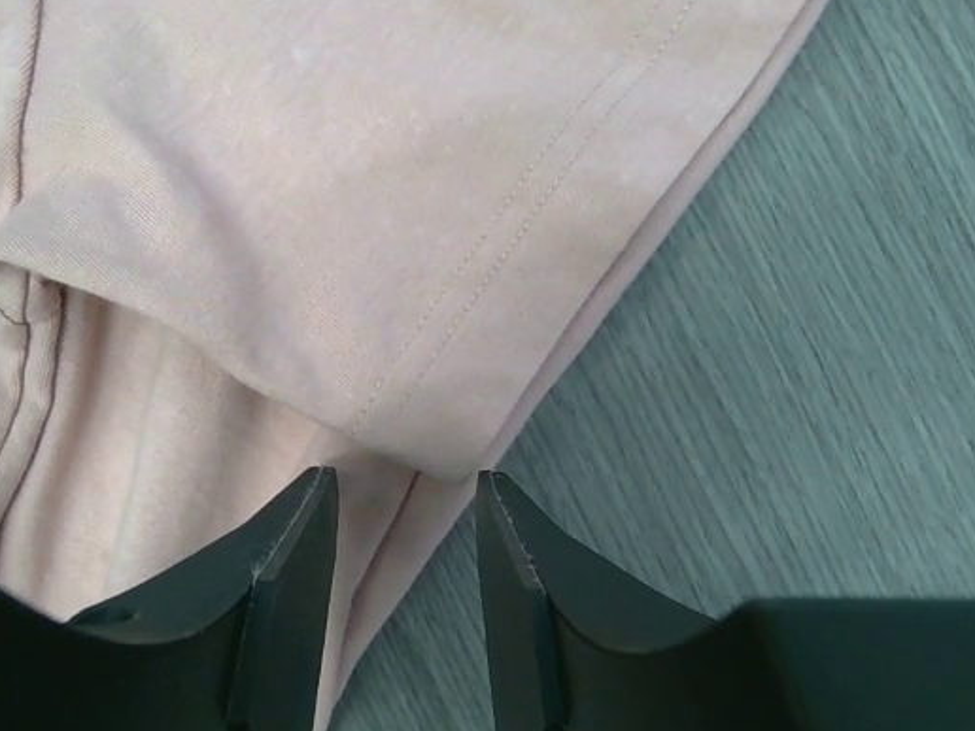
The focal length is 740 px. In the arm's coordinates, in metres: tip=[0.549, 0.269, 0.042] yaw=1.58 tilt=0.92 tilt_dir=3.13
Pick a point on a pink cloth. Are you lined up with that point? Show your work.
Pink cloth: at (182, 227)
Where the gripper would land if lowered vertically: (400, 487)
Gap right in the picture ≈ -0.045 m
Gap up in the picture ≈ 0.053 m
Picture right, in the arm's axes = (cos(yaw), sin(yaw)) = (cos(1.58), sin(1.58)) = (-0.009, 1.000)
Picture up, in the arm's axes = (-sin(yaw), cos(yaw)) = (-1.000, -0.009)
Move = gap right × picture right + gap up × picture up = -0.045 × (-0.009, 1.000) + 0.053 × (-1.000, -0.009) = (-0.053, -0.045) m
New position = tip + move = (0.549, 0.269) + (-0.053, -0.045) = (0.496, 0.224) m
Distance to move = √((-0.053)² + (-0.045)²) = 0.070 m
Lined up (within 0.02 m)? 0.070 ≥ 0.02, so no
